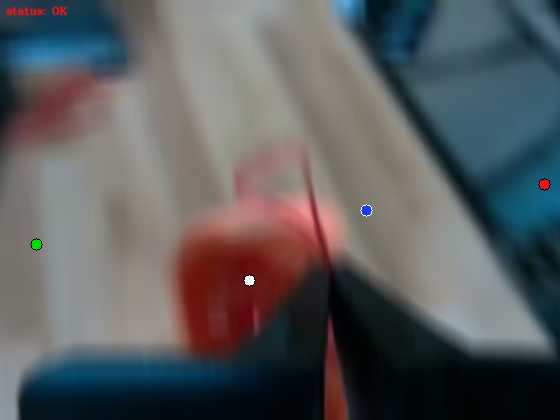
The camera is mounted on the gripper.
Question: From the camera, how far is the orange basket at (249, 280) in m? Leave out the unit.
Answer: 0.259

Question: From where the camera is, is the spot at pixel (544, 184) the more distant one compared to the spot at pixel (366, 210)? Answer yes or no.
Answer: Yes

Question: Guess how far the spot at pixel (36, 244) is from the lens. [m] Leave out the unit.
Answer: 0.275

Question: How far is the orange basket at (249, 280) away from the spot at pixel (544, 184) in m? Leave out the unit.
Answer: 0.373

